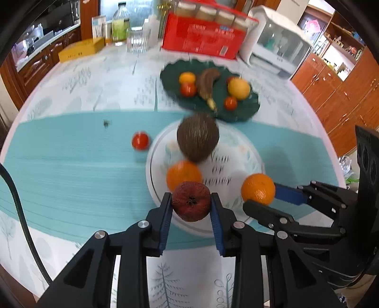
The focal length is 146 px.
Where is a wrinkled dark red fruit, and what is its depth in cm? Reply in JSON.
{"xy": [191, 206], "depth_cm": 10.3}
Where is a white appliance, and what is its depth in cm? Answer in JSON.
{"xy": [275, 49], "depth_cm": 37.8}
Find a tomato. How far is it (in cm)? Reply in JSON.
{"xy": [140, 141], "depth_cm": 19.6}
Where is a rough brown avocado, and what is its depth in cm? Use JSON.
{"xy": [197, 140], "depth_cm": 18.4}
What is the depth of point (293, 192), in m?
0.131
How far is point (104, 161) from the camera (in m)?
0.192
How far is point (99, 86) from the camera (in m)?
0.260
